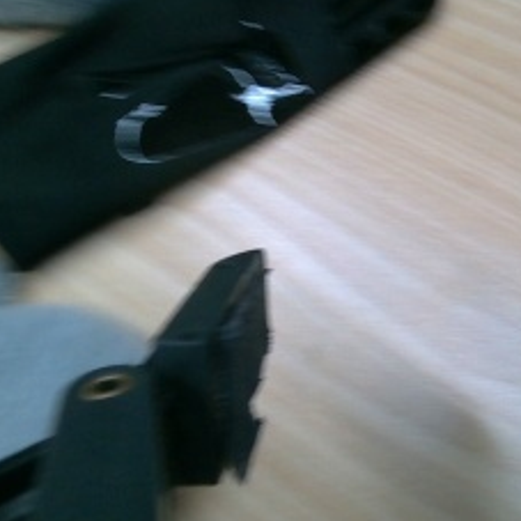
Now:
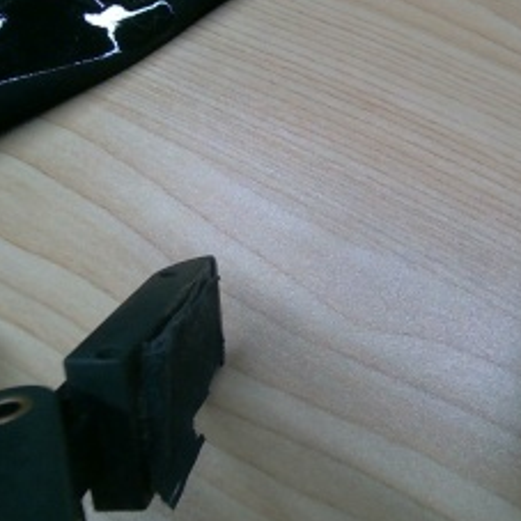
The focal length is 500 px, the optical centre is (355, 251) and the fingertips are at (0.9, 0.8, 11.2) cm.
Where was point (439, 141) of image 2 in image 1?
out of view
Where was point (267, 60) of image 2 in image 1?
[385, 139]
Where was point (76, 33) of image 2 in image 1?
[228, 110]
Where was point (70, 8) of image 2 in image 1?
[220, 88]
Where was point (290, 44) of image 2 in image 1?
[403, 126]
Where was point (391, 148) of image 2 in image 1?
[483, 220]
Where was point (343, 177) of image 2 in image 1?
[445, 244]
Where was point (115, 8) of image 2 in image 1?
[254, 88]
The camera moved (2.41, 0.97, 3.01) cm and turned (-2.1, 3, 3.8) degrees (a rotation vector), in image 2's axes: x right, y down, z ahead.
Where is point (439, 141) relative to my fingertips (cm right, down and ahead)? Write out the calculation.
Same point in image 1: out of view, so can't triangulate
Depth: about 13.4 cm
Right of the camera = (x - centre x) * depth / focal length = (439 - 355) * 13.4 / 500 = 2.3 cm
Down from the camera = (y - centre y) * depth / focal length = (141 - 251) * 13.4 / 500 = -2.9 cm
Offset = (right, down, depth) - fingertips = (2.3, -2.9, 13.4) - (0.9, 0.8, 11.2) = (1.4, -3.7, 2.2) cm
Between the fingers? no
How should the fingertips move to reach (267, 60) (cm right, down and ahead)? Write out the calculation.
Same point in image 1: (385, 139)
Lens distortion: small
With the camera's turn undone = (385, 139) rotated by (2.1, -3, -3.8) degrees = (351, 119)
Parallax in x = 351 - 267 = 84 px
Pixels from centre = 351 - 355 = -4 px
Depth = (focal length * move right - pixels from centre * move ahead) / parallax = (500 * 2.41 - (-4) * 3.01) / 84 = (1205 - (-12.04)) / 84 = 1217.04 / 84 = 14.5 cm
Right of the camera = (x - centre x) * depth / focal length = (267 - 355) * 14.5 / 500 = -2.6 cm
Down from the camera = (y - centre y) * depth / focal length = (60 - 251) * 14.5 / 500 = -5.5 cm
Offset = (right, down, depth) - fingertips = (-2.6, -5.5, 14.5) - (0.9, 0.8, 11.2) = (-3.5, -6.3, 3.3) cm
Between the fingers? no
